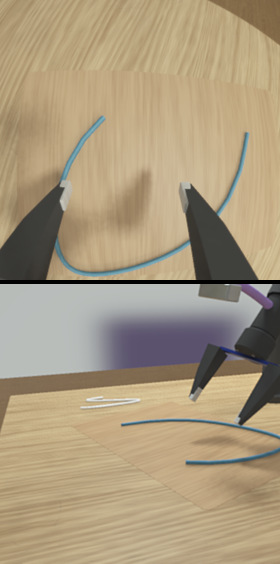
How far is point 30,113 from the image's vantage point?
0.766ft

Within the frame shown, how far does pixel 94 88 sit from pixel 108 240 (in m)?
0.199

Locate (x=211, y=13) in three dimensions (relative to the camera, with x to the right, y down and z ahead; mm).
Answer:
(138, -241, 309)

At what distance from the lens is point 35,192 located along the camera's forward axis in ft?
0.727

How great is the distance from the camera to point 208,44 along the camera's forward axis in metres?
0.295

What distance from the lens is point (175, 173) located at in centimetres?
25.5

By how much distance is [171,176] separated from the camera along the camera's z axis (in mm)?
254

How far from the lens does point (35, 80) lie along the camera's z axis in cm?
24.0

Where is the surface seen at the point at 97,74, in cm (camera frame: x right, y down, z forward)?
(-5.7, -9.0, 25.5)

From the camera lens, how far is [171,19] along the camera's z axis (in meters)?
0.290

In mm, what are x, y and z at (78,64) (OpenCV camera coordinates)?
(-85, -106, 253)

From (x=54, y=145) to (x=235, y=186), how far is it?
0.255m

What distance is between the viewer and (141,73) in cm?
26.6

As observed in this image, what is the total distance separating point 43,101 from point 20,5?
8.23 inches

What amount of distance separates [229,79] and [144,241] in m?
0.277

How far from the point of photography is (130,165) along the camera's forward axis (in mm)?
247

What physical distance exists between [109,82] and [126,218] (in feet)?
0.589
